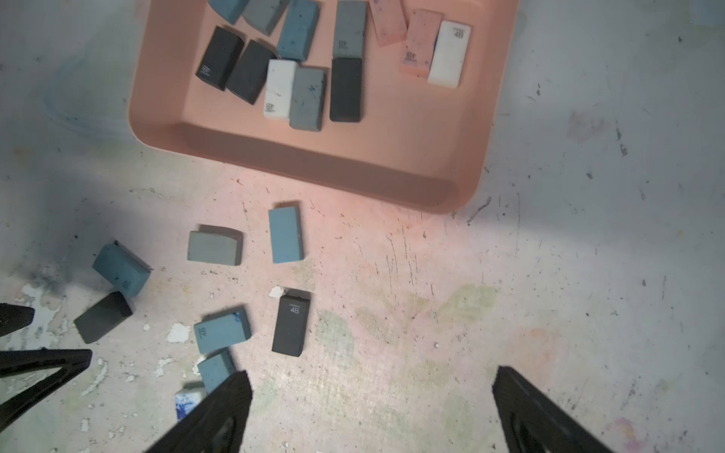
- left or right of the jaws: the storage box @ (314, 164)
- In the photo, the storage box @ (314, 164) is found to the left of the gripper.
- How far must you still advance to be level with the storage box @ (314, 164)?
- Ignoring sideways offset, the storage box @ (314, 164) is ahead of the fingertips along the gripper's axis by 16.5 cm.
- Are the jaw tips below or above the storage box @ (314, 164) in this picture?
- In the picture, the jaw tips are below the storage box @ (314, 164).
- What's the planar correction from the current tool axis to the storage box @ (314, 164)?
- The sideways and vertical offset from the gripper's axis to the storage box @ (314, 164) is 4.7 cm left and 3.7 cm up.
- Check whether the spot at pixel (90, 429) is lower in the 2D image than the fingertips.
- Yes.
